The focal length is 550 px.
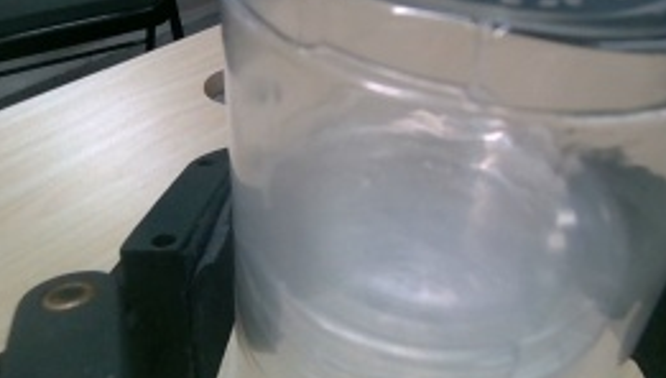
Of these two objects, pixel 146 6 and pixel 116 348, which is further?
pixel 146 6

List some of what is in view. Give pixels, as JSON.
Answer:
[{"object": "cups", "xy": [481, 159]}]

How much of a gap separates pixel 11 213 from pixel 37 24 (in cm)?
73.3

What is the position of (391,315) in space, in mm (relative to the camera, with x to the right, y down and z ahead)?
(7, 15, 66)

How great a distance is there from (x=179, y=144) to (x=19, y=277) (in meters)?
0.119

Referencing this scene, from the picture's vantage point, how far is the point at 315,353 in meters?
0.073

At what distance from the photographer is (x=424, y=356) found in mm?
67

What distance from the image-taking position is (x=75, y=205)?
315 mm

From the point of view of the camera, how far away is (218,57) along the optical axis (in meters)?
0.433

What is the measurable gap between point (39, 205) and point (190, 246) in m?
0.281

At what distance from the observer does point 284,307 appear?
2.87 inches

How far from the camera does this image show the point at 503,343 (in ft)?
0.215

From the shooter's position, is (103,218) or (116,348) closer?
(116,348)

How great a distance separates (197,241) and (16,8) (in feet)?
3.400

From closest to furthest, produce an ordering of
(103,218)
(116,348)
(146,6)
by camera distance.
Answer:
1. (116,348)
2. (103,218)
3. (146,6)

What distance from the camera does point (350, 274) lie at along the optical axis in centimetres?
6.5

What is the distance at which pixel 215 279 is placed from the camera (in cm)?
7.7

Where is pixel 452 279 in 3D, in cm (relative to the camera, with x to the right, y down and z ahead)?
(1.3, 1.0, 6.2)
